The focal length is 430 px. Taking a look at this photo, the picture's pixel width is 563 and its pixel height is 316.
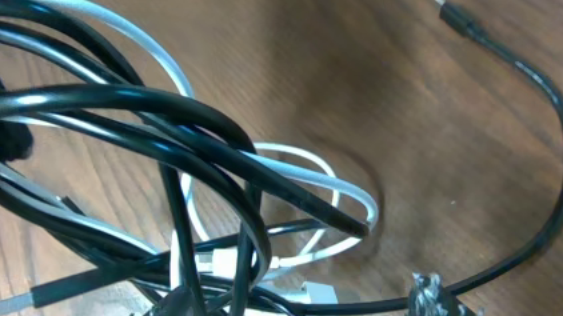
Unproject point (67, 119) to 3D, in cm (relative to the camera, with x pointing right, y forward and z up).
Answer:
(-4.2, 8.6, 0.8)

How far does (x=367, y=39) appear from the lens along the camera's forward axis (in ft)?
0.815

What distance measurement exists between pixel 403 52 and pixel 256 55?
0.090m

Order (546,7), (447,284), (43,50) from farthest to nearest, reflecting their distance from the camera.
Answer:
1. (546,7)
2. (447,284)
3. (43,50)

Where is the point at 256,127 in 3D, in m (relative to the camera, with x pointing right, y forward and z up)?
(-0.014, 0.256, 0.018)

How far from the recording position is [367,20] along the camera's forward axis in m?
0.253

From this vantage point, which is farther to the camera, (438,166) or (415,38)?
(415,38)

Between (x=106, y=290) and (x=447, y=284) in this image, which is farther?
(x=106, y=290)

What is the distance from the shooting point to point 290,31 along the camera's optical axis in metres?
0.270

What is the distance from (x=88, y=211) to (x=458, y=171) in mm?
225

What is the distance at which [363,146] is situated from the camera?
0.747 feet

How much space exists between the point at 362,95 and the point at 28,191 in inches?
6.55

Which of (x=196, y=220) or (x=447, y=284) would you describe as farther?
(x=196, y=220)

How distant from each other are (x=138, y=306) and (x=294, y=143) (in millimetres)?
128

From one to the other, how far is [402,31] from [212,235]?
156mm

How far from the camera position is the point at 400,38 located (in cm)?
24.1

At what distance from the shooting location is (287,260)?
22.1 centimetres

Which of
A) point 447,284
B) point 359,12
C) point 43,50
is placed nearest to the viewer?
point 43,50

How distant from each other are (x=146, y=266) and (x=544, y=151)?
0.179 metres

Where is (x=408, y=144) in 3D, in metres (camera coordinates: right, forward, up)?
(0.065, 0.219, 0.007)

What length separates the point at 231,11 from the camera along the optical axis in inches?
11.57

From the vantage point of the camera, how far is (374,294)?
0.659 feet

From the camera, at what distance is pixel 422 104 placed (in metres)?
0.224
